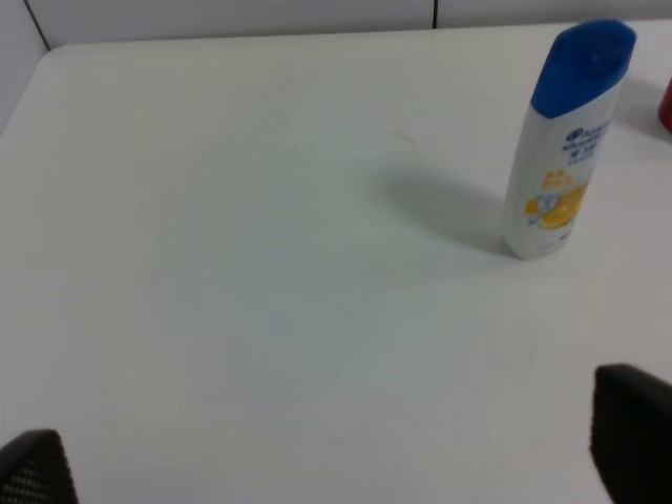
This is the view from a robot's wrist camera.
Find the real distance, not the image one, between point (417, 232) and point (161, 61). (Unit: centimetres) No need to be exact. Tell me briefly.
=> In the real scene, point (417, 232) and point (161, 61) are separated by 35 cm, point to point.
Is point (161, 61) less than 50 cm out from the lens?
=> nope
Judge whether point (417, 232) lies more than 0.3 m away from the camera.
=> yep
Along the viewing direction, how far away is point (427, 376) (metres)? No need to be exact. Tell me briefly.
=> Relative to the camera, point (427, 376) sits at a depth of 0.42 m.
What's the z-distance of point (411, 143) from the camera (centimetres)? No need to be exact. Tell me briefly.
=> The z-distance from the camera to point (411, 143) is 58 cm.
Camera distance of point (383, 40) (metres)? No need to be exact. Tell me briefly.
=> The z-distance from the camera to point (383, 40) is 0.70 m.
